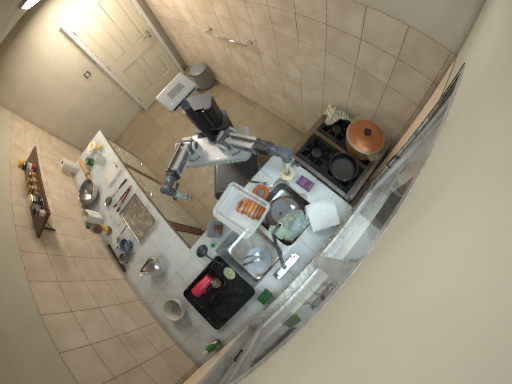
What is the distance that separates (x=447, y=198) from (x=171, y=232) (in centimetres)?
169.9

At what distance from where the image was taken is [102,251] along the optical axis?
5.248 ft

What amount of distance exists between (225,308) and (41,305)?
3.849ft

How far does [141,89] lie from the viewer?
2921 mm

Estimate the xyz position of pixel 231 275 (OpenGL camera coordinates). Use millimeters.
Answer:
(-164, -559, -1439)

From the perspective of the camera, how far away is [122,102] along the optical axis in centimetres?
288.6

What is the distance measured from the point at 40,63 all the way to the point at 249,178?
296.0cm

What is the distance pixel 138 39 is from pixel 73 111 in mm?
1341

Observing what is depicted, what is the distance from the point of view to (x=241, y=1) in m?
1.249

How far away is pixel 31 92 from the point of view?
1.595 metres

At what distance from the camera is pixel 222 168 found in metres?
2.366

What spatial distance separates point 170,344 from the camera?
1.308 meters

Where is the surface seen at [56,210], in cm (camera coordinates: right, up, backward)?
(-171.1, -15.9, -140.5)

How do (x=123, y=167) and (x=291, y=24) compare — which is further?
(x=123, y=167)

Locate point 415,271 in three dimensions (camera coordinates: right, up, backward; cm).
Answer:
(13.1, -6.5, -14.6)

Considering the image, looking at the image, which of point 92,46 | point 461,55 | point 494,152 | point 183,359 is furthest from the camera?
point 92,46

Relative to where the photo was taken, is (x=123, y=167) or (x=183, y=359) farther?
(x=123, y=167)

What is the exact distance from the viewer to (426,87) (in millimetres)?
861

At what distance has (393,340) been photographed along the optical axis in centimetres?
10.4

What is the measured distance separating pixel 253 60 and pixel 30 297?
2.507 meters

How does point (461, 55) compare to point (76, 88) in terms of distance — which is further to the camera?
point (76, 88)

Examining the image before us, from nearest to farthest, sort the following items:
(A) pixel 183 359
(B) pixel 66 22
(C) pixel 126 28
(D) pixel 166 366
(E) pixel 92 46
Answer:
1. (D) pixel 166 366
2. (A) pixel 183 359
3. (B) pixel 66 22
4. (E) pixel 92 46
5. (C) pixel 126 28

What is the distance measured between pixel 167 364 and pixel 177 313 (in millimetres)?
410
